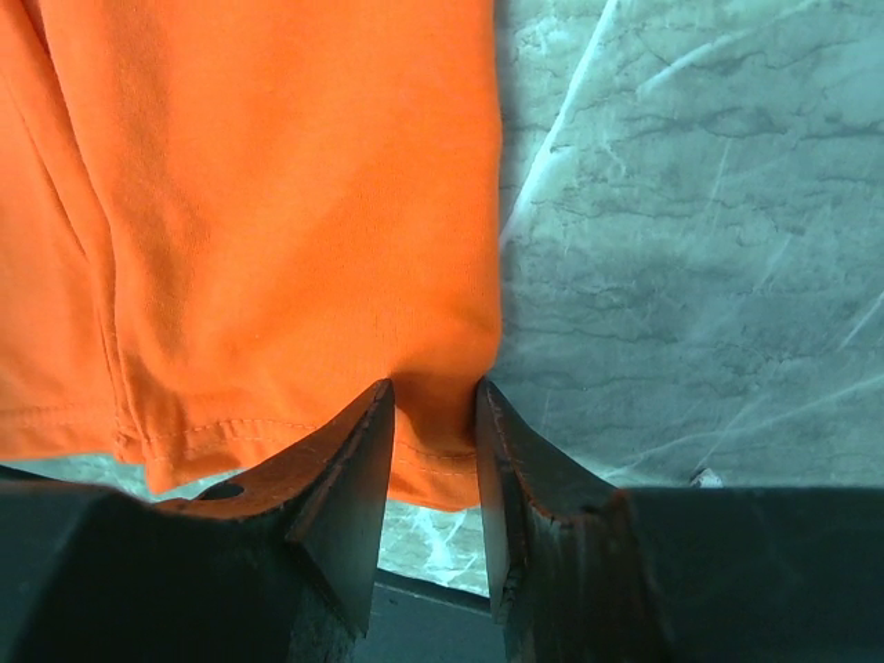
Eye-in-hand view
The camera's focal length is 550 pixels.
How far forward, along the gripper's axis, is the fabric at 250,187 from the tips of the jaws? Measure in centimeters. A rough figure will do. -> 3 cm
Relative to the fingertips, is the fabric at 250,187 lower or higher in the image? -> higher
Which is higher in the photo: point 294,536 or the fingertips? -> the fingertips
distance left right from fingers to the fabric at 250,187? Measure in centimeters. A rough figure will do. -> 5 cm left
